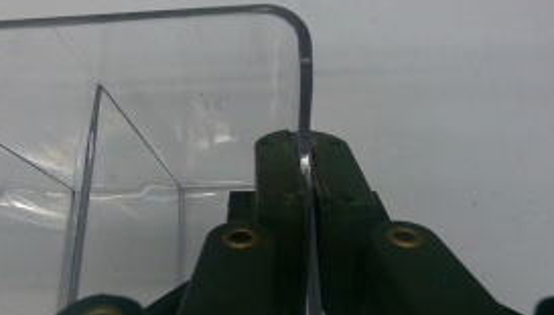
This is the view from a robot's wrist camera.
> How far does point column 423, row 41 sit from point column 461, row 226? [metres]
About 0.08m
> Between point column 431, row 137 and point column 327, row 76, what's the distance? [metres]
About 0.05m
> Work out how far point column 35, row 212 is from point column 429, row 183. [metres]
About 0.15m
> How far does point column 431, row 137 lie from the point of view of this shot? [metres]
About 0.18m
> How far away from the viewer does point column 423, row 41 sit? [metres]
About 0.19m
